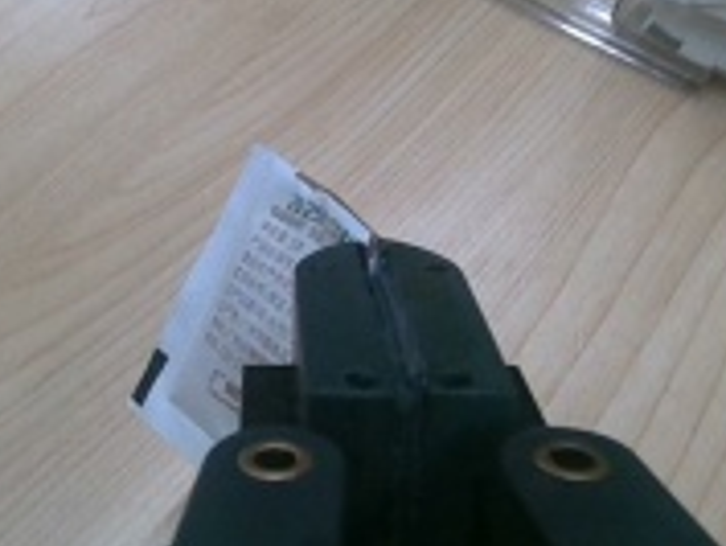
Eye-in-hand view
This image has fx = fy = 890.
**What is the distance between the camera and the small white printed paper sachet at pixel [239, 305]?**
5.3 inches.

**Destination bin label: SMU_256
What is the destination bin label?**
The destination bin label is SMU_256.

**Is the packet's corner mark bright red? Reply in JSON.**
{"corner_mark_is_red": false, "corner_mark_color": "black"}

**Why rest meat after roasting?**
Resting lets the juices settle back into the meat so less is lost when it is cut.

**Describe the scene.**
A dark gripper reaches in from the bottom of the view, with its tip over a small printed packet on a light surface. Part of a clear, shiny object is visible in the top right corner.

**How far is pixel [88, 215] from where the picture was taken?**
8.3 inches.

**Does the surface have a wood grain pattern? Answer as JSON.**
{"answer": "yes"}

